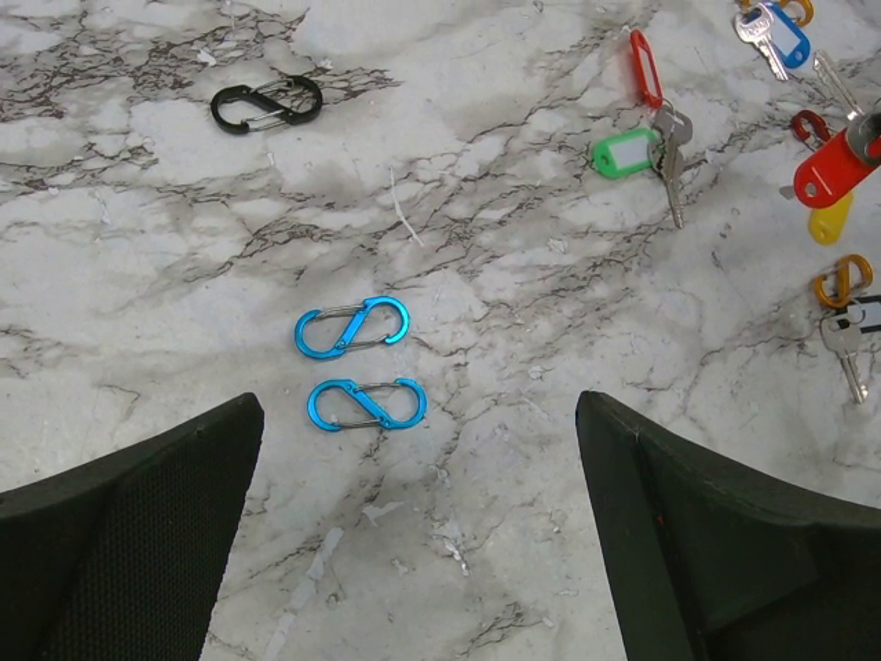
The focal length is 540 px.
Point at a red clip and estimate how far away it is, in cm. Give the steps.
Position in the image: (650, 83)
Endpoints: (636, 30), (655, 107)
Apparent size = √((655 - 636)² + (107 - 30)²) = 79 px
Actual size ≈ 4.7 cm
Depth = focal length × actual size / apparent size = 540 × 4.7 / 79 = 32.1 cm
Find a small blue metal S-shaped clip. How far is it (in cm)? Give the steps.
Position in the image: (359, 313)
Endpoints: (294, 340), (409, 315)
Apparent size = √((409 - 294)² + (340 - 315)²) = 118 px
Actual size ≈ 5.2 cm
Depth = focal length × actual size / apparent size = 540 × 5.2 / 118 = 23.8 cm
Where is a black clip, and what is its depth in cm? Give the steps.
Position in the image: (240, 92)
Endpoints: (212, 115), (321, 95)
Apparent size = √((321 - 212)² + (115 - 95)²) = 111 px
Actual size ≈ 5.1 cm
Depth = focal length × actual size / apparent size = 540 × 5.1 / 111 = 24.8 cm
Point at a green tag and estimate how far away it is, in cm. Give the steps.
Position in the image: (622, 154)
Endpoints: (621, 135), (634, 173)
Apparent size = √((634 - 621)² + (173 - 135)²) = 40 px
Actual size ≈ 2.3 cm
Depth = focal length × actual size / apparent size = 540 × 2.3 / 40 = 31.1 cm
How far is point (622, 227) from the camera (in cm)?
29.4
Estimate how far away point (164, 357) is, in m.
0.223
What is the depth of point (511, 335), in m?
0.265
